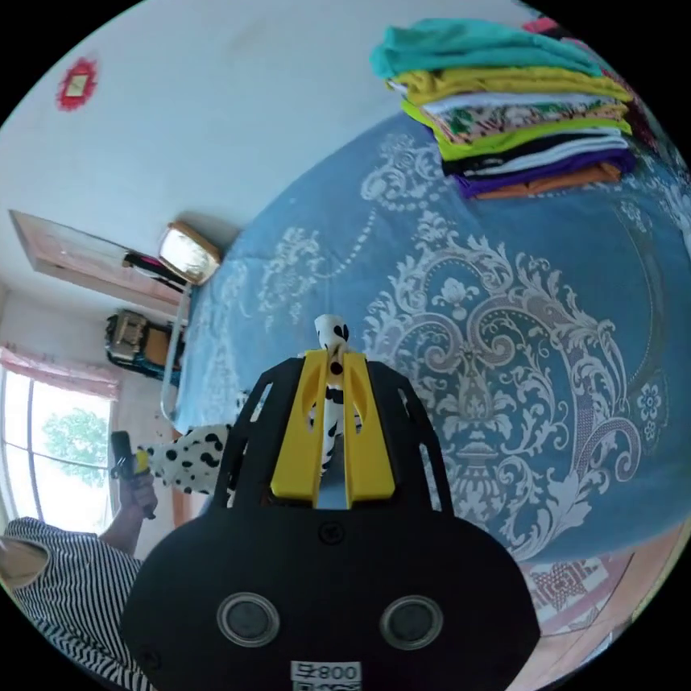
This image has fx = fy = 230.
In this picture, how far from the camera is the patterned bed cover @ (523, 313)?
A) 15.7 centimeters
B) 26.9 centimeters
B
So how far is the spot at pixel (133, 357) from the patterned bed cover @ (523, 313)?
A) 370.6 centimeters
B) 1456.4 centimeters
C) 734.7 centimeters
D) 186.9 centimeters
A
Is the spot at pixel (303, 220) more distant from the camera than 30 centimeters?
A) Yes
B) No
A
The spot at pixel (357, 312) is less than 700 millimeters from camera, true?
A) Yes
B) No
A
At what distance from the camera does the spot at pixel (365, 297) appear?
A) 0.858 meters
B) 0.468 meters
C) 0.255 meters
B
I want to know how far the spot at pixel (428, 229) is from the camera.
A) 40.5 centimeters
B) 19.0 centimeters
A
